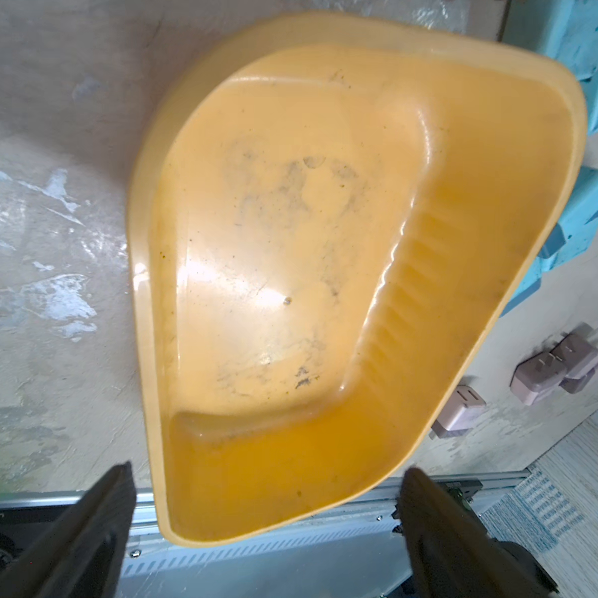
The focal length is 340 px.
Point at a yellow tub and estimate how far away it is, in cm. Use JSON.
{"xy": [358, 164], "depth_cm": 16.4}
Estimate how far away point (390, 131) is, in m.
0.159
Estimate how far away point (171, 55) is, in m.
0.120
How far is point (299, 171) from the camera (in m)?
0.156
